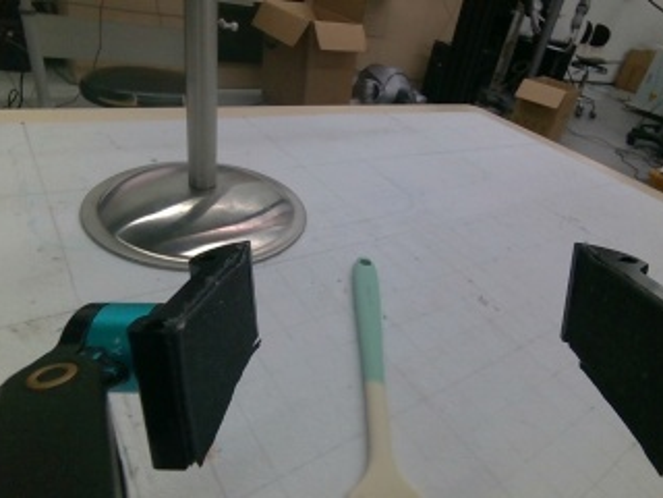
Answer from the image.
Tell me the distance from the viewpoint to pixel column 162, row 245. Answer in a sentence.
Pixel column 162, row 245 appears at a camera distance of 11.1 inches.
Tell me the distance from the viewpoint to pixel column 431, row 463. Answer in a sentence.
Pixel column 431, row 463 appears at a camera distance of 7.5 inches.
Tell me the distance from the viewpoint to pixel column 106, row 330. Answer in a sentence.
Pixel column 106, row 330 appears at a camera distance of 3.2 inches.
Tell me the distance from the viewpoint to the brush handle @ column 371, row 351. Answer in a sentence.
The brush handle @ column 371, row 351 appears at a camera distance of 9.4 inches.
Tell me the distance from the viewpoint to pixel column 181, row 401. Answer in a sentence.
Pixel column 181, row 401 appears at a camera distance of 2.8 inches.
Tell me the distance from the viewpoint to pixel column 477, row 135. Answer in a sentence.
Pixel column 477, row 135 appears at a camera distance of 23.5 inches.
